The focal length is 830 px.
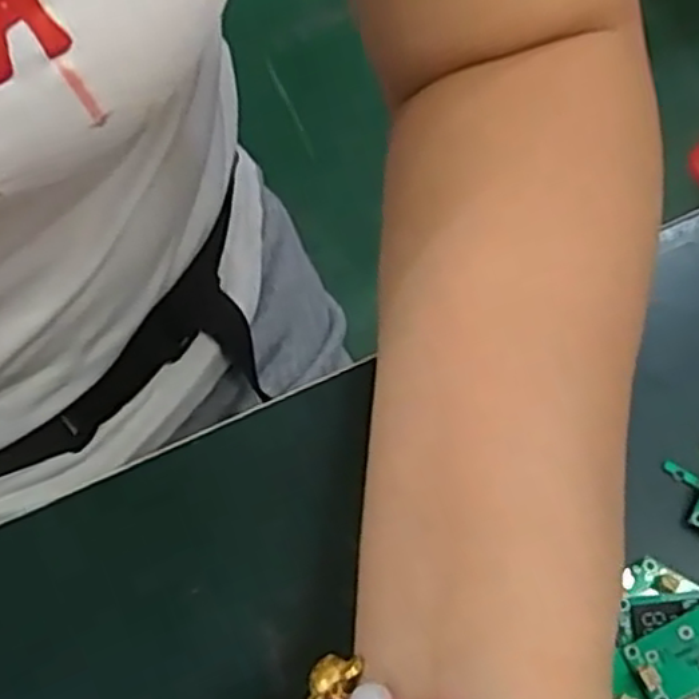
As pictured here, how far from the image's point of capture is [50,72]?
0.16 m

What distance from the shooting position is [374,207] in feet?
1.67

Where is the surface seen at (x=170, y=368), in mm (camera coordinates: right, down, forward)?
(-76, 9, 359)

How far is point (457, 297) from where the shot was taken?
0.637 ft

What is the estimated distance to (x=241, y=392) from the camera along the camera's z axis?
39.4cm

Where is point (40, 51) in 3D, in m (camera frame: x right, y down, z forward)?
(-0.054, -0.051, 0.156)

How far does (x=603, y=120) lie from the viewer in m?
0.23

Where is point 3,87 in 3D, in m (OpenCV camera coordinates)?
(-0.061, -0.045, 0.157)

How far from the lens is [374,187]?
0.51m

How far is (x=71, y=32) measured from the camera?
0.16 meters

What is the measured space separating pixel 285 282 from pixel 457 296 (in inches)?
9.66

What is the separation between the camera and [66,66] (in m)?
0.16

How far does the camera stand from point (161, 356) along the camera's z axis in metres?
0.35
